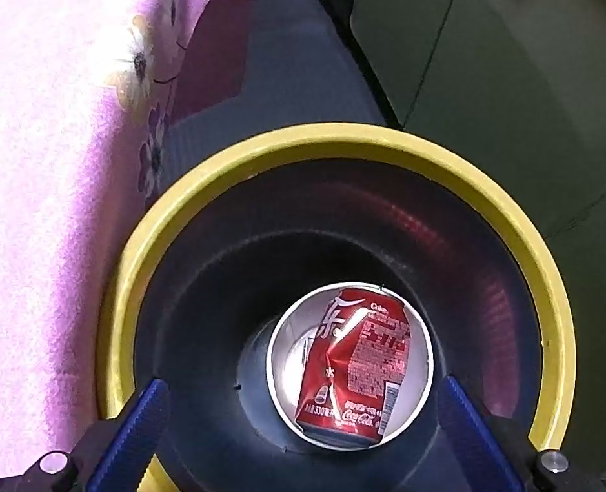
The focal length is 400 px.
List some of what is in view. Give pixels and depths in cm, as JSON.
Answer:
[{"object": "yellow-rimmed bin", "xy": [552, 318], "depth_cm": 17.4}]

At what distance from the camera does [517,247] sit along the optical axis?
19.1 cm

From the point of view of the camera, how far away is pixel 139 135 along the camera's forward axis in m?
0.194

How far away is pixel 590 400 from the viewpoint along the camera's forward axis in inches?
16.93

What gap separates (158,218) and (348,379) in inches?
6.53

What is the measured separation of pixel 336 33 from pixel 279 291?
1144 mm

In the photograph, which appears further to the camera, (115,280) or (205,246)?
(205,246)

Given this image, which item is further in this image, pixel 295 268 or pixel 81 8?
pixel 295 268

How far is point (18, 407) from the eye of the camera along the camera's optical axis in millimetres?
105

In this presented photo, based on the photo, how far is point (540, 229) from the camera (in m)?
0.513

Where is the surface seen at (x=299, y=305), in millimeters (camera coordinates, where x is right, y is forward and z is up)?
(-2, 298, -45)

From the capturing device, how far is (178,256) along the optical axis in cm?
19.8

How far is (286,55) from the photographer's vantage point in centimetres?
111.6

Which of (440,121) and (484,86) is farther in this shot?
(440,121)

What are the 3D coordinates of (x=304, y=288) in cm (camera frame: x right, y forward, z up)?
(0.1, 29.7, -3.2)

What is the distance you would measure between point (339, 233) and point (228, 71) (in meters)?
0.322

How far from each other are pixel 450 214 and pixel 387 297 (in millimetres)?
90

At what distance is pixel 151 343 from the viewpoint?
18.8cm
